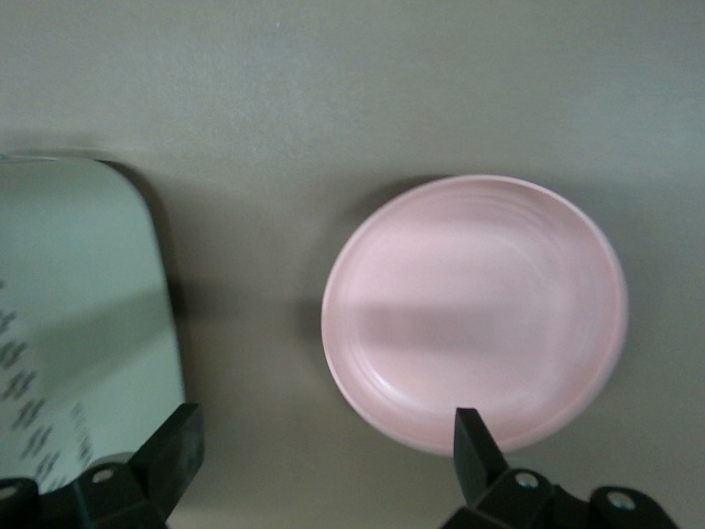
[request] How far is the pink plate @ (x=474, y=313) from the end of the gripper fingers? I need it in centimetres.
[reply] 17.1
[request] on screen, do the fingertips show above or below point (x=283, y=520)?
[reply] above
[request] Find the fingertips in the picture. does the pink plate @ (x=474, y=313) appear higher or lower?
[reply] higher
